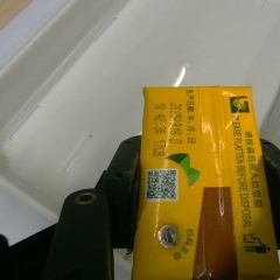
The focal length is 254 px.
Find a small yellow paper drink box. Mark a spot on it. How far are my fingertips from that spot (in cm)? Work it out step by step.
Where the fingertips would meet: at (194, 156), depth ≈ 11.4 cm
Small yellow paper drink box: at (205, 187), depth ≈ 8.2 cm
Forward = object depth - fingertip depth = 8.2 - 11.4 = -3.2 cm
Right of the fingertips ≈ 0.1 cm
Down from the fingertips ≈ 0.8 cm
Distance = sqrt(forward^2 + right^2 + down^2) = sqrt((-3.2)^2 + 0.1^2 + 0.8^2) = 3.3 cm
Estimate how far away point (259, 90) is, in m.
0.218
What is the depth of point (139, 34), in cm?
24.1
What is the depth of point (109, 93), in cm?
21.8
